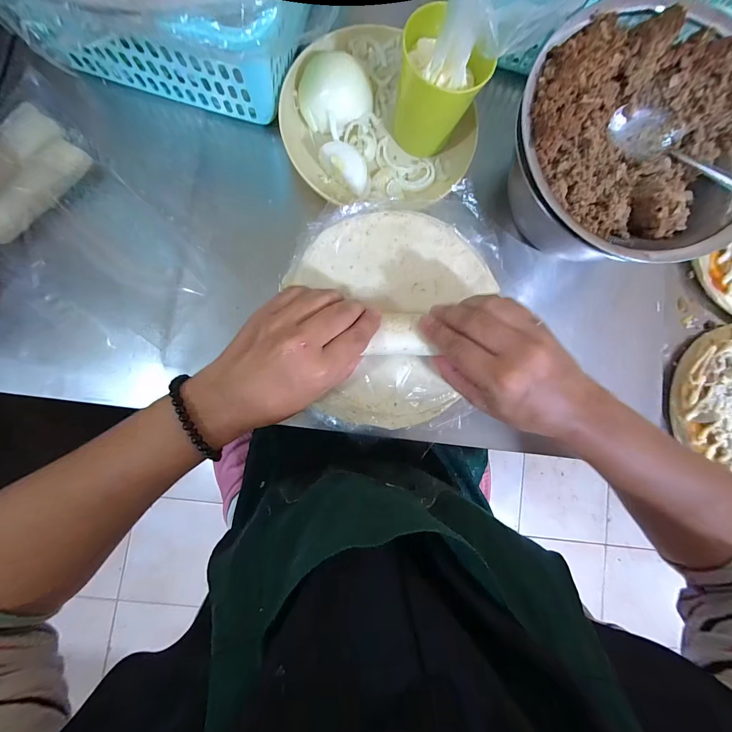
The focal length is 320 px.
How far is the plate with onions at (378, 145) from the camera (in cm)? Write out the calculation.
Opposite edges: (277, 115), (477, 115)
Physical size ≈ 19.7 cm
Size in pixels = 477 − 277 = 200 px
Depth = focal length × physical size ÷ size in pixels = 320 × 19.7 ÷ 200 = 31.5 cm
